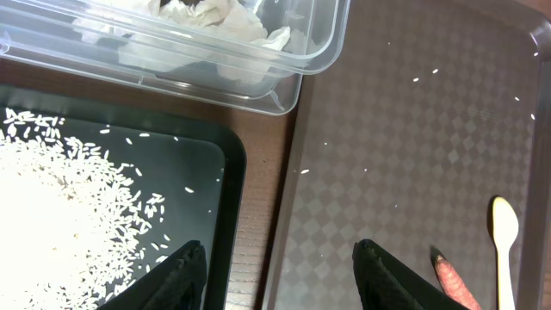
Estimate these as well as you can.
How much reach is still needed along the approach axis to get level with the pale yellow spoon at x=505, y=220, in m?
Around 0.16 m to go.
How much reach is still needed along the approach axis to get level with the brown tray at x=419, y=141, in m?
Around 0.18 m to go.
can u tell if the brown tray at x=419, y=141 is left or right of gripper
right
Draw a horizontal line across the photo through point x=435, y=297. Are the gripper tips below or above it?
The gripper tips appear above point x=435, y=297 in the photo.
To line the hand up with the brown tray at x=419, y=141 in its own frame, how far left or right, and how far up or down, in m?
The sideways and vertical offset from the gripper's axis to the brown tray at x=419, y=141 is 0.14 m to the right and 0.04 m down.
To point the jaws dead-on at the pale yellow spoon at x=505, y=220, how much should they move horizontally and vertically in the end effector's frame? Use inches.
Move the gripper 9 in to the right and 5 in down.
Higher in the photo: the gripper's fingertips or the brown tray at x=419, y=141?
The brown tray at x=419, y=141 is higher in the photo.
